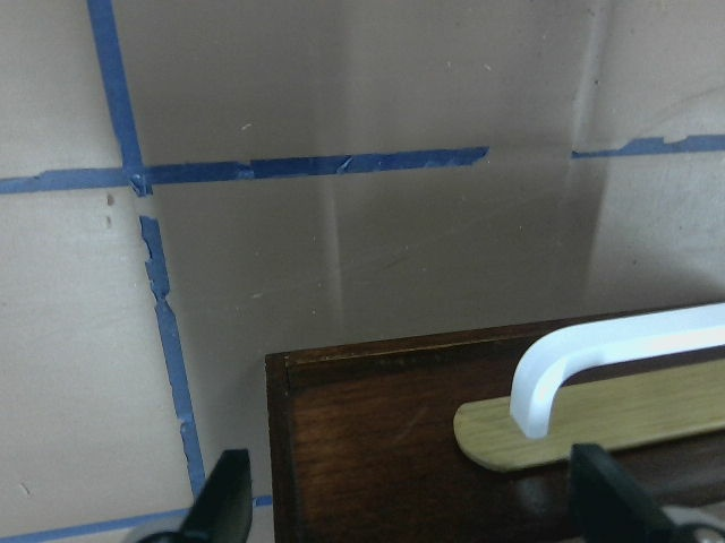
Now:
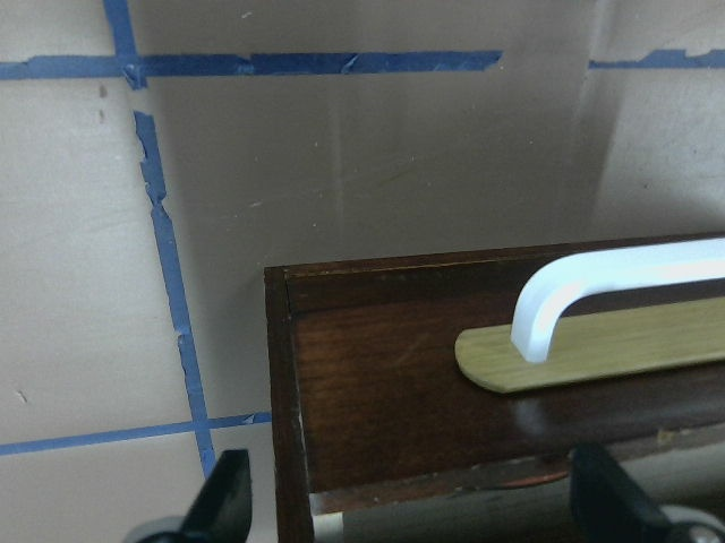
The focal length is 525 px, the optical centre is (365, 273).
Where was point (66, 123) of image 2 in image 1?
[74, 230]
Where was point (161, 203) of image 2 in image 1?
[165, 298]
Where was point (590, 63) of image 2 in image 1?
[573, 154]
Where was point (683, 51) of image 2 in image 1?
[661, 138]
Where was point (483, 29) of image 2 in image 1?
[469, 129]
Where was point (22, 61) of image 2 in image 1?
[33, 176]
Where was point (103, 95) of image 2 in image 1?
[110, 203]
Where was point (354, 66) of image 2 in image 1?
[348, 167]
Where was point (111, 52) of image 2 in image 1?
[118, 164]
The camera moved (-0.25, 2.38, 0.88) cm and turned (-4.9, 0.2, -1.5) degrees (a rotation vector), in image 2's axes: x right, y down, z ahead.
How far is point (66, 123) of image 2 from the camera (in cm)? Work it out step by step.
In image 1: (74, 230)
Lens distortion: small
Without the rotation = (74, 230) rotated by (4.9, -0.2, 1.5) degrees = (70, 176)
Disparity in y = 176 − 123 = 53 px
Pixels from centre = 176 − 273 = -97 px
Depth = (focal length × move down − pixels from centre × move ahead) ÷ disparity = (525 × 2.38 − (-97) × 0.88) ÷ 53 = (1249.5 − (-85.36)) ÷ 53 = 1334.86 ÷ 53 = 25.2 cm
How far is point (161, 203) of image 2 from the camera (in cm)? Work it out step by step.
In image 1: (165, 298)
Lens distortion: small
Without the rotation = (165, 298) rotated by (4.9, -0.2, 1.5) degrees = (163, 248)
Disparity in y = 248 − 203 = 45 px
Pixels from centre = 248 − 273 = -25 px
Depth = (focal length × move down − pixels from centre × move ahead) ÷ disparity = (525 × 2.38 − (-25) × 0.88) ÷ 45 = (1249.5 − (-22)) ÷ 45 = 1271.5 ÷ 45 = 28.3 cm
